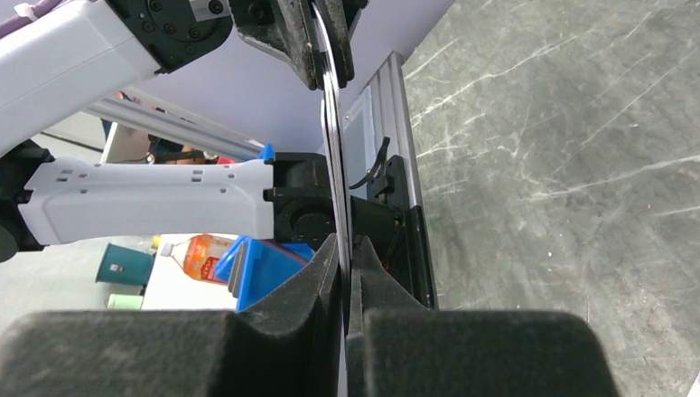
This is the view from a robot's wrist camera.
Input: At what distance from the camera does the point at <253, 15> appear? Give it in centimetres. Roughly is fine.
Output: 16
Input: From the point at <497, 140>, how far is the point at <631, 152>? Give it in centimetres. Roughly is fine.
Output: 12
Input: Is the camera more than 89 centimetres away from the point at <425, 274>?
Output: No.
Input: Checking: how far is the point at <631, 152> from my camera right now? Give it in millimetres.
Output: 238
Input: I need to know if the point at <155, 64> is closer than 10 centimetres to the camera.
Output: No.
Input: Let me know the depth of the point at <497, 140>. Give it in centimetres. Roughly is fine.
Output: 35
